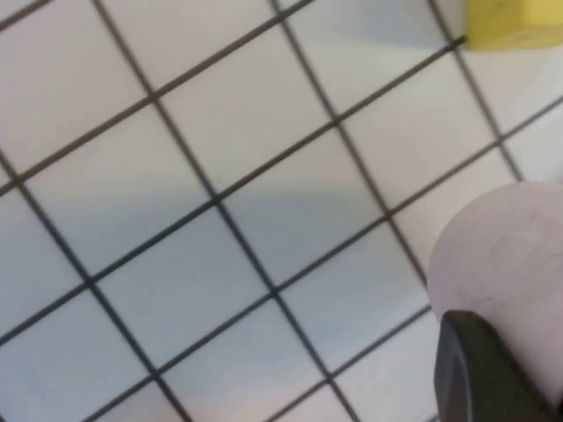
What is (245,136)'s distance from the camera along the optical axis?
194 millimetres

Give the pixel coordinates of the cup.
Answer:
(512,255)

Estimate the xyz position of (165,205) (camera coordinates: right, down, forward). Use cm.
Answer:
(-4.2, -0.4, 19.1)

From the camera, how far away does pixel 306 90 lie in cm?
19.6

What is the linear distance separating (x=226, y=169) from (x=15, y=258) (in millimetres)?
79

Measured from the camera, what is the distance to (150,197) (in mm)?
190

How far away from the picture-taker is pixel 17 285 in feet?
0.612

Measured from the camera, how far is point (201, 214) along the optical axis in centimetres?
19.4

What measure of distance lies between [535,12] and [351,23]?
61 mm

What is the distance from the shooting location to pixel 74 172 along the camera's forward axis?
0.185 meters

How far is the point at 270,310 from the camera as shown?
20.2 centimetres

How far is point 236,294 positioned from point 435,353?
84 mm

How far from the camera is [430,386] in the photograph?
0.216 metres

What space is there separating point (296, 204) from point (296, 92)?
41mm

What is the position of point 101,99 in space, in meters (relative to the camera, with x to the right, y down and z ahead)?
(-0.062, -0.040, 0.183)
